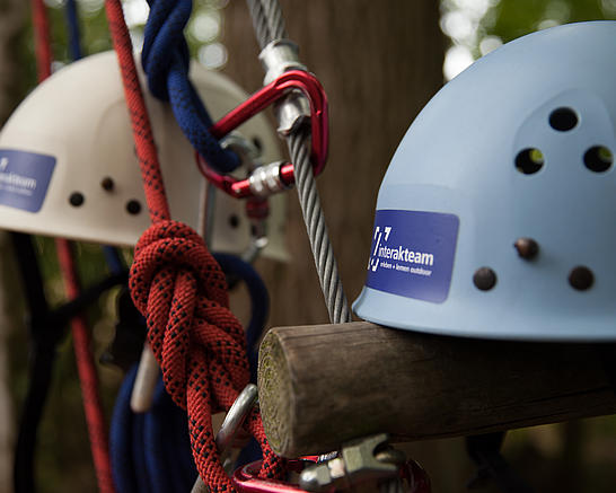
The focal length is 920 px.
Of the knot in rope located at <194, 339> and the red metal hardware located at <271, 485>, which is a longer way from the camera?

the knot in rope

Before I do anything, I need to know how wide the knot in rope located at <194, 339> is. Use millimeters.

~53 millimeters

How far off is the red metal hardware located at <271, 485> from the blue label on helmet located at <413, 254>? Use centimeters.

~13.8 centimeters

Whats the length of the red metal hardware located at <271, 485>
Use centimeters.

~10.1 centimeters

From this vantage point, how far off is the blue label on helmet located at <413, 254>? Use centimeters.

~48.1 centimeters

